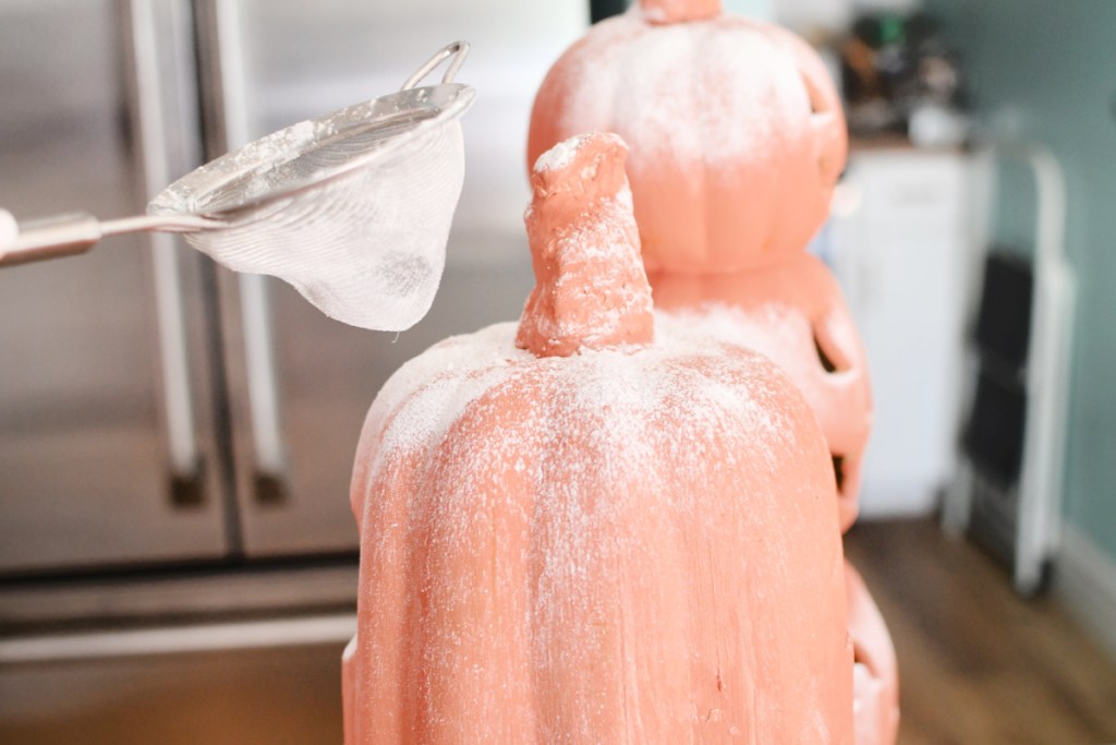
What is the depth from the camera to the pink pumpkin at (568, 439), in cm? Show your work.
Opposite edges: (599, 133), (599, 744)
True span across the line of sight ≈ 28.6 cm
Apparent span = 744 - 133 = 611 px
Focal length ≈ 1040 px
Distance = focal length × true span / apparent span = 1040 × 28.6 / 611 = 48.7 cm
